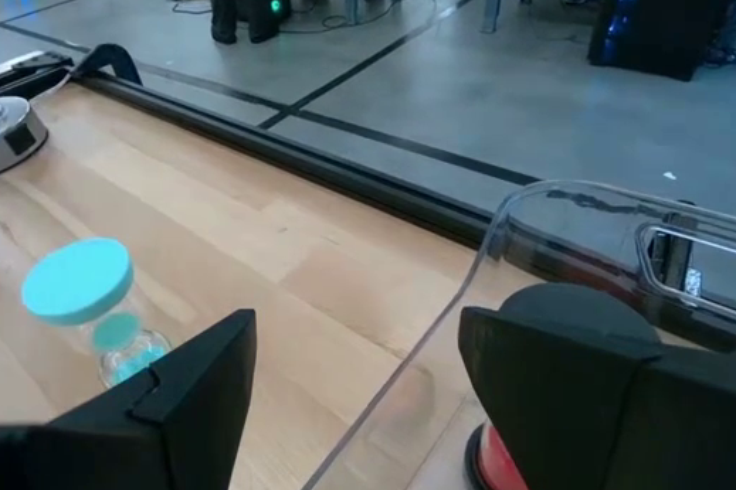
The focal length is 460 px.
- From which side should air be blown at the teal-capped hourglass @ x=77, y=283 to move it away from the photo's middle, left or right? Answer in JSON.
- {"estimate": "right"}
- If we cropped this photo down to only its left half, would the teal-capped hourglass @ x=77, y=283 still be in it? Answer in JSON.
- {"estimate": "yes"}
